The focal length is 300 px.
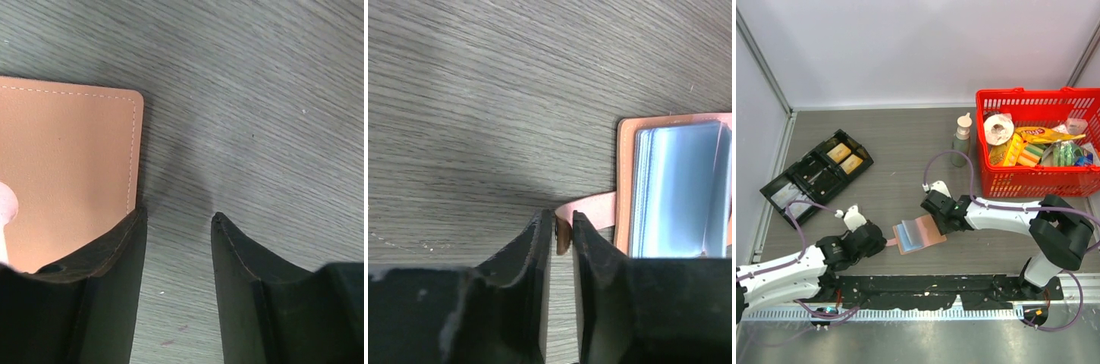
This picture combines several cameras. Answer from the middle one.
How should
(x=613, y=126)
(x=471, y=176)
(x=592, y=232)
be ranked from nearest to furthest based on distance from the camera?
(x=592, y=232), (x=471, y=176), (x=613, y=126)

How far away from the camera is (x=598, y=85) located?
15.1cm

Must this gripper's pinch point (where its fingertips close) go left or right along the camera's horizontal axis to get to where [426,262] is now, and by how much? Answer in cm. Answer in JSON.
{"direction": "left", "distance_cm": 6.2}

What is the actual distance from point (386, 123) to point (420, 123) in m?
0.012

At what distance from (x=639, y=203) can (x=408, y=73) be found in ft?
0.431

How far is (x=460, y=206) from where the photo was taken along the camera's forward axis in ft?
0.452

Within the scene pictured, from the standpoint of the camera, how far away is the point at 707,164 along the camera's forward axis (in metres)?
0.182

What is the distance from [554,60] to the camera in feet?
0.455

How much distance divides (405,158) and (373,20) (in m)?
0.050

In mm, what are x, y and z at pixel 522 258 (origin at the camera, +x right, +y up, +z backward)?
(-8, -22, -87)

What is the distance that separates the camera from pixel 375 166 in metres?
0.119

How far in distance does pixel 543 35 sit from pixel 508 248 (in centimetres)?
9.5

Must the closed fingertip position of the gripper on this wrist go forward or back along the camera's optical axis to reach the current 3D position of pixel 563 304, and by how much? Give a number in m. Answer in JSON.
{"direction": "forward", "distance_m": 0.031}

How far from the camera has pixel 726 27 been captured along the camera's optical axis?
17.8cm

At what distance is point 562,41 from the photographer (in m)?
0.138

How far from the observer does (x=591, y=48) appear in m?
0.145

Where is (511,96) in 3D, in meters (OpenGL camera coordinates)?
(-0.017, 0.038, -0.135)

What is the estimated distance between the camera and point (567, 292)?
179mm

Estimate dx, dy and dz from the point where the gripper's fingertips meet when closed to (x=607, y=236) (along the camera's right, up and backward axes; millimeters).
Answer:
(30, -14, -33)

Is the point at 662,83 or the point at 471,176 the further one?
the point at 662,83

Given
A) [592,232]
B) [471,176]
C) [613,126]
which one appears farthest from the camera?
[613,126]

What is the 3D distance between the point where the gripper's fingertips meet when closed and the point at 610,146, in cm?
5.0

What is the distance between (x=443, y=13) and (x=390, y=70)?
0.096 feet

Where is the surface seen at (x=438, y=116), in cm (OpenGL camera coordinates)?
(-4.6, 2.7, -12.4)

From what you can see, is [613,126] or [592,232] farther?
[613,126]

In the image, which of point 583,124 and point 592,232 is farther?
point 583,124

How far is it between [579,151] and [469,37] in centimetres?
7.3
